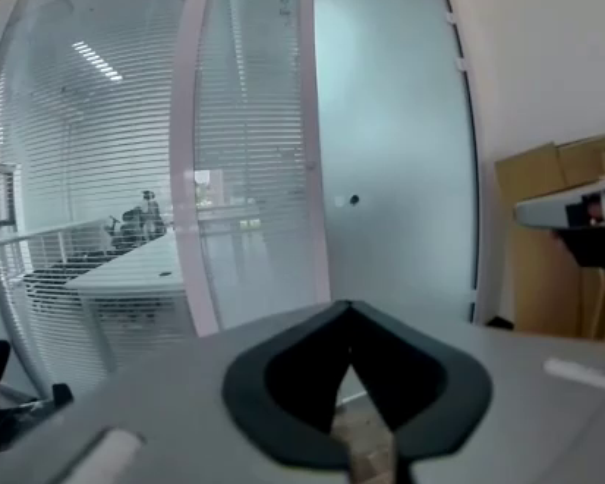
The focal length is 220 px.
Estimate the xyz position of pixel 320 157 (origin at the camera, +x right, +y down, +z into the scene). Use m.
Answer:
(0.054, -0.278, 0.691)

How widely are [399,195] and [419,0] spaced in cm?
107.1

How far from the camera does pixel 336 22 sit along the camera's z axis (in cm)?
59.0

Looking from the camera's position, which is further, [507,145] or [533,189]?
[507,145]

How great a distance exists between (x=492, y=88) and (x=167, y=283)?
5.604ft

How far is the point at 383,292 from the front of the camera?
90.1cm

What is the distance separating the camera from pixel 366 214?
807 millimetres

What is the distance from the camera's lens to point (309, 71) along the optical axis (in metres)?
0.614

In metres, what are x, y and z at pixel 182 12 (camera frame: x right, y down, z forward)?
(-0.462, -0.745, 0.469)

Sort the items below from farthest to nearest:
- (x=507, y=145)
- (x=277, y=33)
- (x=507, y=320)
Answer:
(x=507, y=320)
(x=507, y=145)
(x=277, y=33)

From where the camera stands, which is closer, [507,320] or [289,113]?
[289,113]

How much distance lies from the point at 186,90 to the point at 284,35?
39.0cm

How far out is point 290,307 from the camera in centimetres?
81.2

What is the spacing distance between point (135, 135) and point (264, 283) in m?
0.636

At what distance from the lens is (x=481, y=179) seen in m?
0.856

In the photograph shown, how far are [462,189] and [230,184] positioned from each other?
1019mm

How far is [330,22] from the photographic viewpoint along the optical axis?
1.925 feet

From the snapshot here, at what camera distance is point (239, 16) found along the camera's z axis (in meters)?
0.517

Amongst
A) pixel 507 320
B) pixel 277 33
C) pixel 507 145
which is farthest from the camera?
pixel 507 320

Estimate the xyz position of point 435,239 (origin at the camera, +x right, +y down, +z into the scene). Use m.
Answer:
(0.602, 0.011, 0.903)

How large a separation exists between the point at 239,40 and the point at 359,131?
21.43 inches

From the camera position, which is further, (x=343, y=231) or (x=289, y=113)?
(x=343, y=231)

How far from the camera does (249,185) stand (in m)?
0.682
